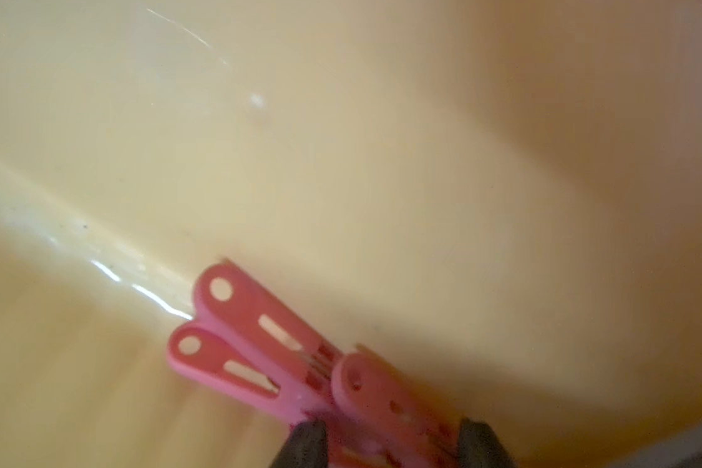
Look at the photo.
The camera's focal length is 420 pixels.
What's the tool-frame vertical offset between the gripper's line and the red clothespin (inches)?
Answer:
Up: 0.7 inches.
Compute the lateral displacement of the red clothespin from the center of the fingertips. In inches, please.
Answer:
Left: 1.3 inches.
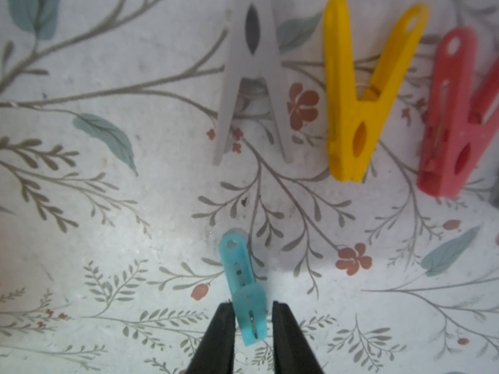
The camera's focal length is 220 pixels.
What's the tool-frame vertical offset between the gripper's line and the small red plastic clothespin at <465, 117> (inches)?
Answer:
Up: 3.0 inches.
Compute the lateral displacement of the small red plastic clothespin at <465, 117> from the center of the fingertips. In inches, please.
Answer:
Right: 3.0 inches.
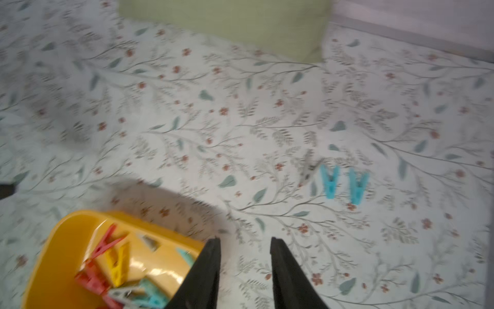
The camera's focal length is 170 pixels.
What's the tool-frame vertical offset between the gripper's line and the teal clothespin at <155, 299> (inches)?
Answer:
Down: 9.1 inches.
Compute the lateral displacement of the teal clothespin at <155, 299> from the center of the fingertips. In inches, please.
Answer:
Left: 5.7 inches.
